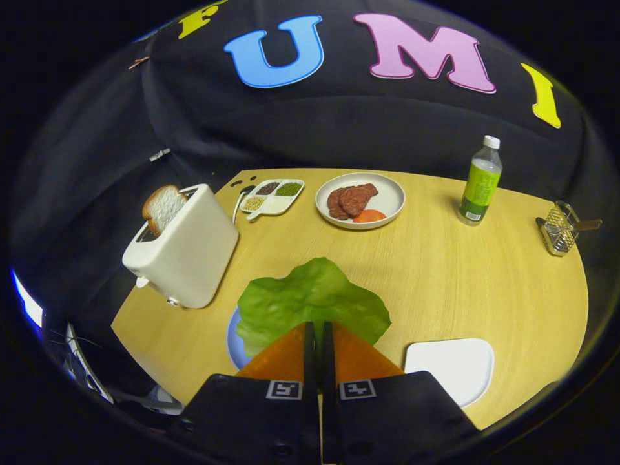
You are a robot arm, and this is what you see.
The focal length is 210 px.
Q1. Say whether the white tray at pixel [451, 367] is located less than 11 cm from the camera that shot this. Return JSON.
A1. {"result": false}

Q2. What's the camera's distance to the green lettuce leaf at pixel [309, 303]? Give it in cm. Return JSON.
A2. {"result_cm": 14.9}

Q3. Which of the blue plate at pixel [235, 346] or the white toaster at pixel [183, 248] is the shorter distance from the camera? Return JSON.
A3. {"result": "blue plate"}

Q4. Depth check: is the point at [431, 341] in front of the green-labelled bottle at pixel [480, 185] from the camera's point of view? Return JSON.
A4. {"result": true}

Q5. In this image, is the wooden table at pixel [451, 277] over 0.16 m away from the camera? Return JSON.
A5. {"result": true}

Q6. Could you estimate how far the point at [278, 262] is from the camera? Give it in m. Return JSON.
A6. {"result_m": 0.402}

